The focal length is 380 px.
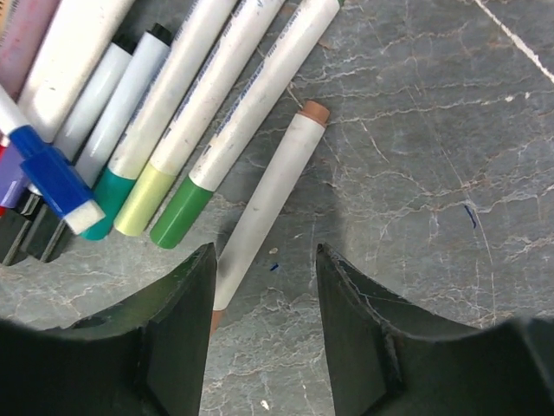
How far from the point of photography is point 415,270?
164 mm

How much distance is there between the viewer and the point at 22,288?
16.3 cm

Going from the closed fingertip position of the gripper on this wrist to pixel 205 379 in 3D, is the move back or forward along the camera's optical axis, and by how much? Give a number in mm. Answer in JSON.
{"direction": "forward", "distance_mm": 22}

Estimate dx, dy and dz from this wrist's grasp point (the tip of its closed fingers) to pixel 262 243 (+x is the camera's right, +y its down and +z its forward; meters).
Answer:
(-0.002, -0.002, 0.011)

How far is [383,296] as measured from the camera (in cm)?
9.2

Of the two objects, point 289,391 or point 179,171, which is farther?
point 289,391

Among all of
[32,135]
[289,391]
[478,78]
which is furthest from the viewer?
[289,391]

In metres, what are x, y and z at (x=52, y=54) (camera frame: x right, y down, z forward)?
(-0.083, -0.056, 0.135)

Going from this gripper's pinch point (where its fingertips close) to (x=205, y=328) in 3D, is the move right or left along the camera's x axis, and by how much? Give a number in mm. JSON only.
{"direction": "left", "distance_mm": 18}

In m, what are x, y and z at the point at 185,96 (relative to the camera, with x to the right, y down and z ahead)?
(-0.035, -0.043, 0.144)

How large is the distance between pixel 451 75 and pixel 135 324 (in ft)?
0.48

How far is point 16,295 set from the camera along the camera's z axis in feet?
0.54

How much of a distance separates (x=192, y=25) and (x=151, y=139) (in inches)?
1.77

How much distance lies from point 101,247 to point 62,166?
0.04 meters

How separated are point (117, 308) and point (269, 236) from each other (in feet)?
0.27

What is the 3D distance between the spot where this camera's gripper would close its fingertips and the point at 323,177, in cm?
3.9

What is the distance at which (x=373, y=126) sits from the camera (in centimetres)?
15.3

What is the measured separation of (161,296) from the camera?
9.0 cm

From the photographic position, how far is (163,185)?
14.9 centimetres

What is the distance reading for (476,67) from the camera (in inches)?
5.88

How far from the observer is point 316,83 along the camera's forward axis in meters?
0.15

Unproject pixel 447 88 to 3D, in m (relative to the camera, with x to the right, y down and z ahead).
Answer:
(0.068, -0.048, 0.151)

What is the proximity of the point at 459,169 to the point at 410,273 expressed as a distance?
0.159 ft

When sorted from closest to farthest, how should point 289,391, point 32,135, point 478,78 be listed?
point 32,135, point 478,78, point 289,391

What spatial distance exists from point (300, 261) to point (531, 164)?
0.342 ft

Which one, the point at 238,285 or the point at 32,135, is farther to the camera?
the point at 238,285
